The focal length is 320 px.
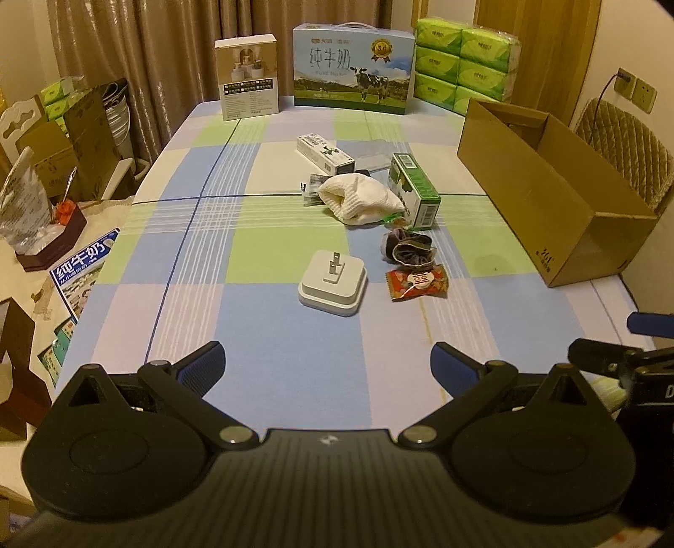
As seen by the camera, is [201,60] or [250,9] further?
[201,60]

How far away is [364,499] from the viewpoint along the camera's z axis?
43 mm

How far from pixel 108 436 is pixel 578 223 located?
0.42 metres

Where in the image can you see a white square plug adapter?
[333, 283]

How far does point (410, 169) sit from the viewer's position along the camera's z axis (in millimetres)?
417

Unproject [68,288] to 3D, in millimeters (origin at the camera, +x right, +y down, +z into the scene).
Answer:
(-560, 46, 506)

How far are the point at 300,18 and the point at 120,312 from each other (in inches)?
58.24

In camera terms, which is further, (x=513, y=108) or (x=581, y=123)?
(x=581, y=123)

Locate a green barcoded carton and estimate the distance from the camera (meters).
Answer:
[414, 190], 0.390 meters

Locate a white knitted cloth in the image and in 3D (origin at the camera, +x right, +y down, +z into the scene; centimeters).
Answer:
(358, 200), at (3.8, -8.4, 38.7)

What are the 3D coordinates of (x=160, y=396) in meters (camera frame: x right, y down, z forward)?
(-0.046, 0.035, 0.071)

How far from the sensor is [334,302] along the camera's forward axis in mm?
313

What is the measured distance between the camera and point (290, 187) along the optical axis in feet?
1.55

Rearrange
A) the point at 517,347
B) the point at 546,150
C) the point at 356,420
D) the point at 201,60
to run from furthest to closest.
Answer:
the point at 201,60 → the point at 546,150 → the point at 517,347 → the point at 356,420

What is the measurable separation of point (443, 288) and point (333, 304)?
0.408 ft

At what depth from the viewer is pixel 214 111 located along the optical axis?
0.69m

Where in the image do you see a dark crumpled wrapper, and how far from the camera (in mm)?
(407, 249), 339 mm

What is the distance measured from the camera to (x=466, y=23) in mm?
565

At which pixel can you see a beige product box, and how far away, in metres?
[247, 78], 0.579 metres

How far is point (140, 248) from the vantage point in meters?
0.38

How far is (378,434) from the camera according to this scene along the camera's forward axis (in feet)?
0.20

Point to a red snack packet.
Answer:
[417,281]

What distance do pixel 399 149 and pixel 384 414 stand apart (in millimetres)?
482
